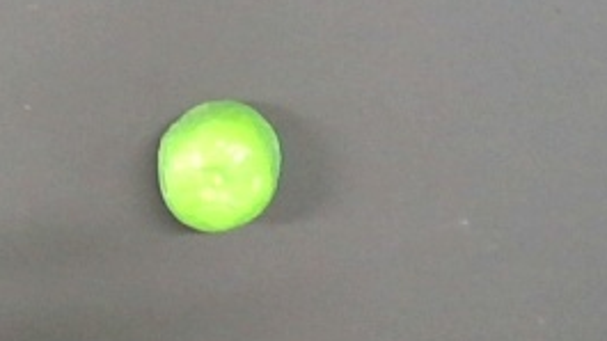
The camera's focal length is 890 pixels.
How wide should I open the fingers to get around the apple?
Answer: 2.8 inches or so.
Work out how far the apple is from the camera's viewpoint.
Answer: It's roughly 19.5 inches from the lens.
